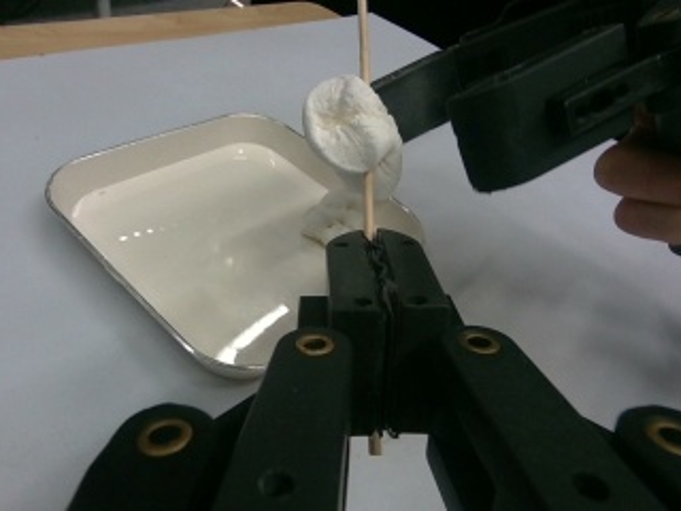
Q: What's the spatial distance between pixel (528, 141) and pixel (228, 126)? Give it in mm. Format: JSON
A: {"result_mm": 226}
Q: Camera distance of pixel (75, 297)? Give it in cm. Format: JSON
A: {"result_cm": 19.0}
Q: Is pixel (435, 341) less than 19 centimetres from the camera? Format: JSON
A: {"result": true}
